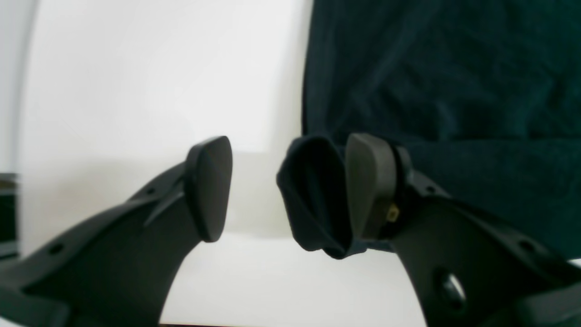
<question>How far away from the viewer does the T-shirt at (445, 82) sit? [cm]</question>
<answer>17.8 cm</answer>
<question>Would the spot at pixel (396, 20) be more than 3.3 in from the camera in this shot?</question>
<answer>yep</answer>
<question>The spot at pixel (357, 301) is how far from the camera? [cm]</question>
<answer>19.6 cm</answer>
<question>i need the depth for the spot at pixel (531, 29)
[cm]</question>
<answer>17.9 cm</answer>
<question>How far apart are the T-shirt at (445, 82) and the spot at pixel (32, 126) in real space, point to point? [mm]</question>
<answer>411 mm</answer>
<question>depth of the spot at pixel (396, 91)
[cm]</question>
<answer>17.5 cm</answer>
